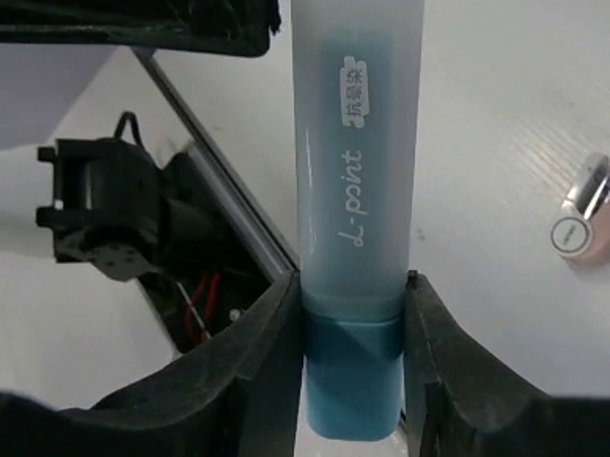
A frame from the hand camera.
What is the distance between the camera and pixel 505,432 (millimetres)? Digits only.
40
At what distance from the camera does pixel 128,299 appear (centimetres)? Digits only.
59.5
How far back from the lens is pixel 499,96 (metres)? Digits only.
0.411
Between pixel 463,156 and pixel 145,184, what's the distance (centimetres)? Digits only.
22.2
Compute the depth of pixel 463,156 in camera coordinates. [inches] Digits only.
16.4
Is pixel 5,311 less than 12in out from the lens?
nope
